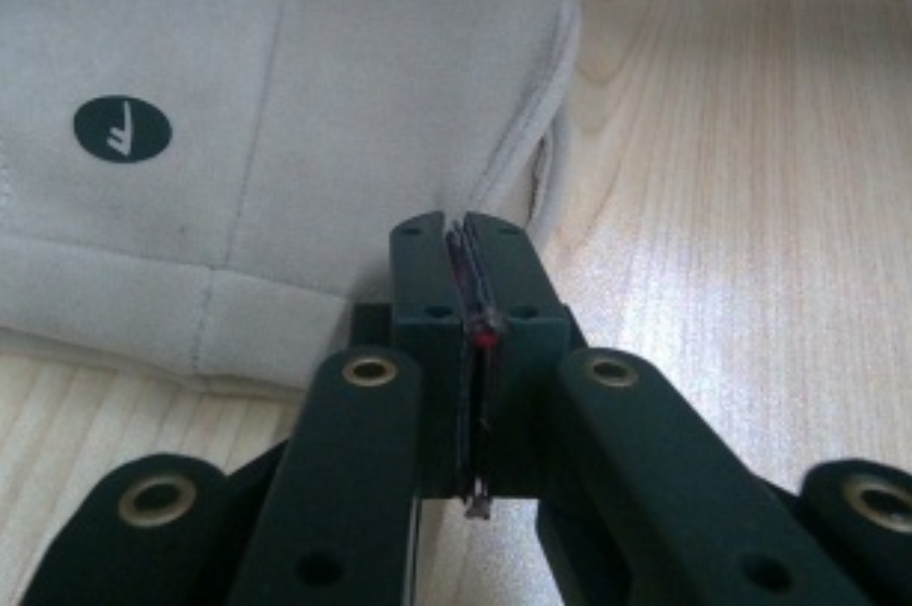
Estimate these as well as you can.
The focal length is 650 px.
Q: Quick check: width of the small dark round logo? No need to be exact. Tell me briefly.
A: Probably around 17 millimetres.
